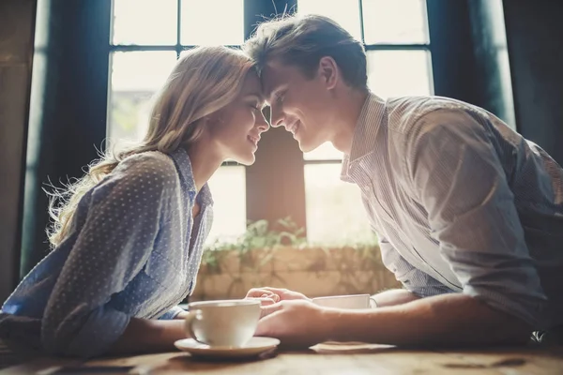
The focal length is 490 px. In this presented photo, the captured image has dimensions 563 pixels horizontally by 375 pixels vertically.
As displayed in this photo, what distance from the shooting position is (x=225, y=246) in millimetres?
1833

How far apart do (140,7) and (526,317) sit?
189 cm

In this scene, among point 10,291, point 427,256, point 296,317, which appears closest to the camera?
point 296,317

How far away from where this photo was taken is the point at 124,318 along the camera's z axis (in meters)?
0.88

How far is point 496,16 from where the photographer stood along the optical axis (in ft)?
6.27

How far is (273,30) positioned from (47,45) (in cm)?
95

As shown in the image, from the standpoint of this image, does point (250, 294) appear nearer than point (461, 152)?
No

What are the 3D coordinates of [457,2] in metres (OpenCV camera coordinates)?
(0.76, -0.80, 2.12)

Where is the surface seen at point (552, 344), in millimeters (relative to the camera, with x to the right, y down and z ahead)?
(474, 275, 856)

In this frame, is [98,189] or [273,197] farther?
[273,197]

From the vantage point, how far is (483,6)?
6.53ft

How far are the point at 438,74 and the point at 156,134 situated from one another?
135cm

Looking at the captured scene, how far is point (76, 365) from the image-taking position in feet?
2.45

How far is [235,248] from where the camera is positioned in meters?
1.83

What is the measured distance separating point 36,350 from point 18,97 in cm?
113

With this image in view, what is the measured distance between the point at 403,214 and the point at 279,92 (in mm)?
526

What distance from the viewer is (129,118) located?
79.9 inches

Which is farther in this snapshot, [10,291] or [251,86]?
[10,291]

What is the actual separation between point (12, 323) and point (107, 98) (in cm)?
123

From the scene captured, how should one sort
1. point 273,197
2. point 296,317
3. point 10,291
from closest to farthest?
point 296,317
point 10,291
point 273,197

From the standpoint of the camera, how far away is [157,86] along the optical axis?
2.06 meters

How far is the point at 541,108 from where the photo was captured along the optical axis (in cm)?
180

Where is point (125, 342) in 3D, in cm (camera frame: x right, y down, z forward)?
(-28, 27, 86)
